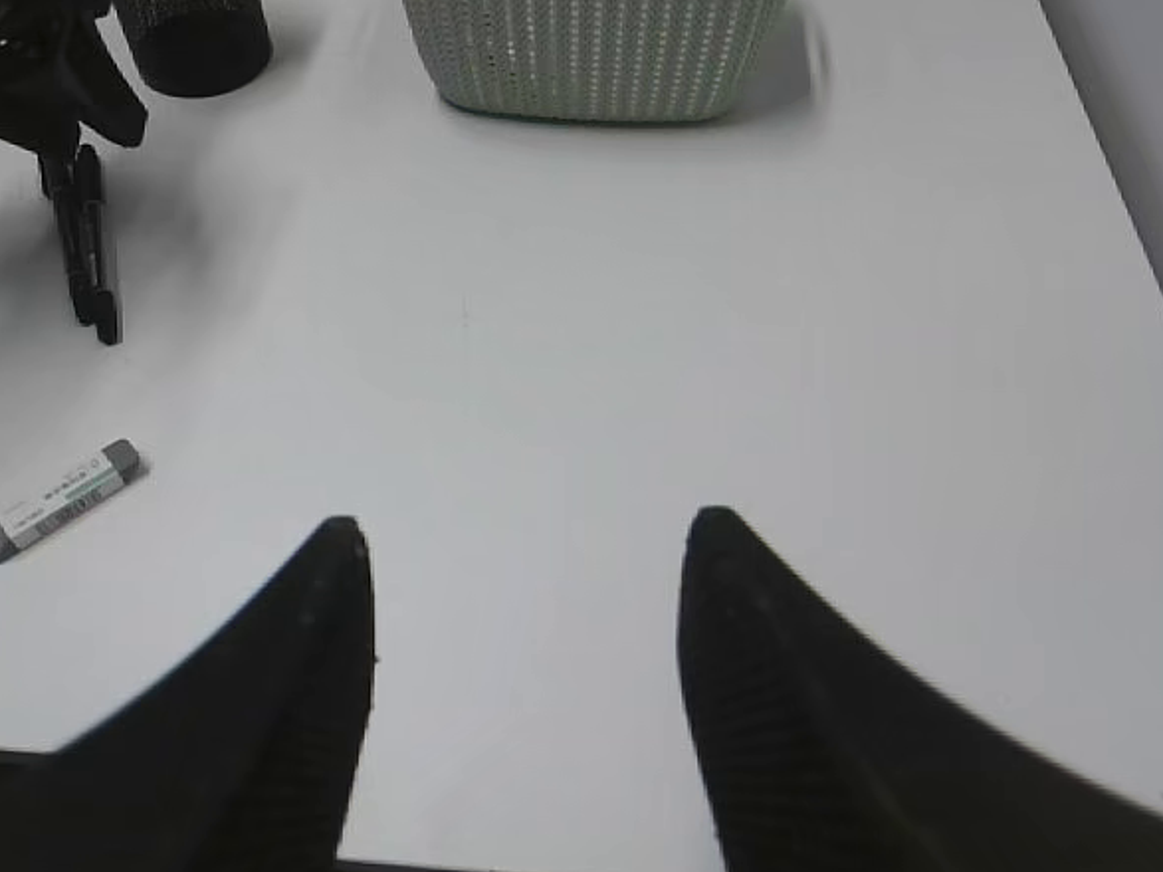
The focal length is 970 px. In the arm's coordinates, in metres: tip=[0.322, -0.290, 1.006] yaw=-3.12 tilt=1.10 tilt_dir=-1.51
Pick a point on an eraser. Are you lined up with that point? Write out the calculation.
Eraser: at (62, 500)
Going straight down, the gripper lands: below the picture
Gap right in the picture ≈ -0.186 m
Gap up in the picture ≈ 0.145 m
Picture right, in the arm's axes = (cos(yaw), sin(yaw)) = (cos(-3.12), sin(-3.12)) = (-1.000, -0.022)
Picture up, in the arm's axes = (-sin(yaw), cos(yaw)) = (0.022, -1.000)
Move = gap right · picture right + gap up · picture up = -0.186 · (-1.000, -0.022) + 0.145 · (0.022, -1.000) = (0.189, -0.141) m
Goal = tip + move = (0.322, -0.290) + (0.189, -0.141) = (0.511, -0.431) m
Distance to move = √(0.189² + (-0.141)²) = 0.236 m
Lined up (within 0.02 m)? 0.236 ≥ 0.02, so no
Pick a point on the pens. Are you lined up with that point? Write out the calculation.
Pens: at (92, 244)
Going straight down, the gripper lands: below the picture
Gap right in the picture ≈ -0.212 m
Gap up in the picture ≈ 0.284 m
Picture right, in the arm's axes = (cos(yaw), sin(yaw)) = (cos(-3.12), sin(-3.12)) = (-1.000, -0.022)
Picture up, in the arm's axes = (-sin(yaw), cos(yaw)) = (0.022, -1.000)
Move = gap right · picture right + gap up · picture up = -0.212 · (-1.000, -0.022) + 0.284 · (0.022, -1.000) = (0.218, -0.279) m
Goal = tip + move = (0.322, -0.290) + (0.218, -0.279) = (0.540, -0.569) m
Distance to move = √(0.218² + (-0.279)²) = 0.354 m
Lined up (within 0.02 m)? 0.354 ≥ 0.02, so no
